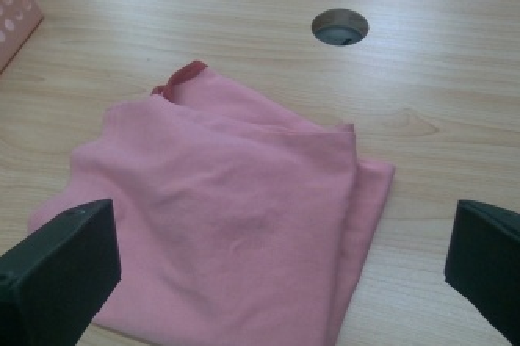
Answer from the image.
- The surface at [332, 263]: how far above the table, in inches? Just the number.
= 0.8
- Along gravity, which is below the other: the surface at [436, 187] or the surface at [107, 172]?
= surface at [436, 187]
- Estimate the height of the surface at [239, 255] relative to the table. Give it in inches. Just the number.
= 1.0
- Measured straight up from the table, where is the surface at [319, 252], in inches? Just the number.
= 0.9
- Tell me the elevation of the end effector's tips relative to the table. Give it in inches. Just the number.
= 4.1
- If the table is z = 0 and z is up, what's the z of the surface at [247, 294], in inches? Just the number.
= 0.9
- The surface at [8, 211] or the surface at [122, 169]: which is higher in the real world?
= surface at [122, 169]
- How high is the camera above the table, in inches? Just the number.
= 8.2
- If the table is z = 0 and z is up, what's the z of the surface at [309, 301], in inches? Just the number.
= 0.9
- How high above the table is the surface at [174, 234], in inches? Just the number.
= 1.0
